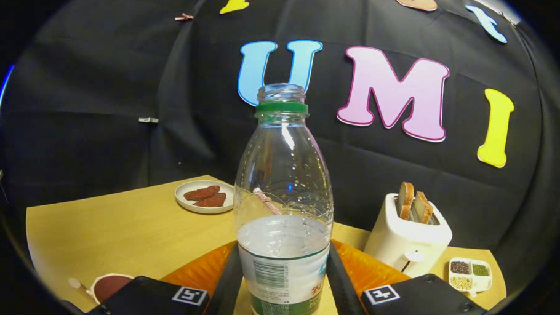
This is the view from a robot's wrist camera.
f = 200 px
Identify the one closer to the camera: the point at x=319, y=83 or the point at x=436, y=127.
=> The point at x=436, y=127
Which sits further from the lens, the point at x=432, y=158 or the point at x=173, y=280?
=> The point at x=432, y=158
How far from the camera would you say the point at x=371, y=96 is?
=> 521 millimetres
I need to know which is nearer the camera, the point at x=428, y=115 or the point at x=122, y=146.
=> The point at x=428, y=115
